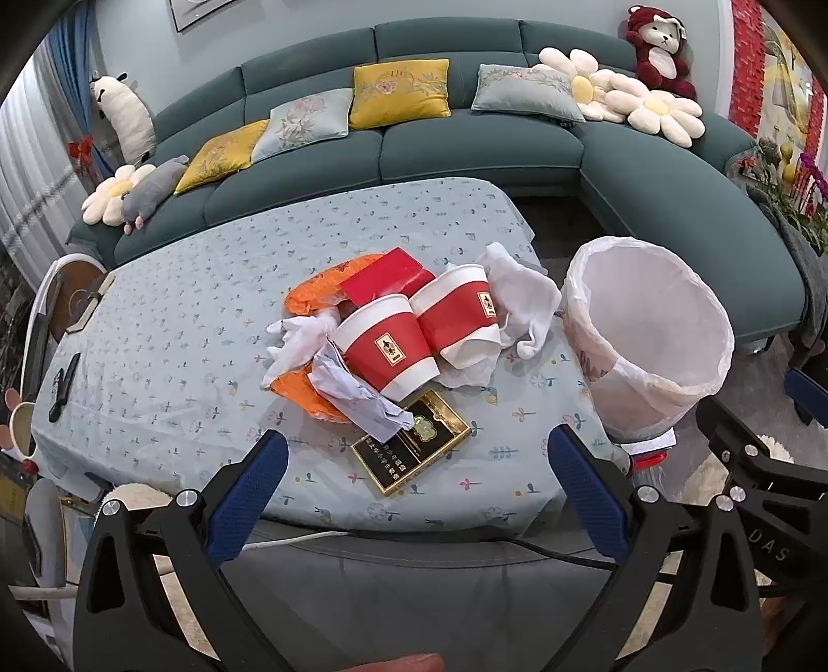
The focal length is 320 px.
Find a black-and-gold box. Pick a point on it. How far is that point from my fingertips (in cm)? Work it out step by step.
Where the fingertips would meet: pixel (410, 425), depth ≈ 13.1 cm
Black-and-gold box: pixel (411, 447), depth ≈ 26.8 cm
Forward = object depth − fingertip depth = 26.8 − 13.1 = 13.7 cm
Right of the fingertips ≈ 0.0 cm
Down from the fingertips ≈ 5.7 cm
Straight-line distance = √(forward² + right² + down²) = √(13.7² + 0.0² + 5.7²) = 14.8 cm
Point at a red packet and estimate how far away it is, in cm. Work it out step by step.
Location: (385, 276)
Opposite edges: (353, 303), (418, 261)
Apparent span = √((418 − 353)² + (303 − 261)²) = 77 px
True span ≈ 9.0 cm
Depth = focal length × true span ÷ apparent span = 320 × 9.0 ÷ 77 = 37.4 cm
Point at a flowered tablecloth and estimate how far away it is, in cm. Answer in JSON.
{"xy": [196, 321], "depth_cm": 44.2}
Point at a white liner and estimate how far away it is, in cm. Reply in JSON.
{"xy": [646, 331], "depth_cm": 41.9}
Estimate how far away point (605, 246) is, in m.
0.366
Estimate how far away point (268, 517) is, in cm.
26.3
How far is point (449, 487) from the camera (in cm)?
25.0
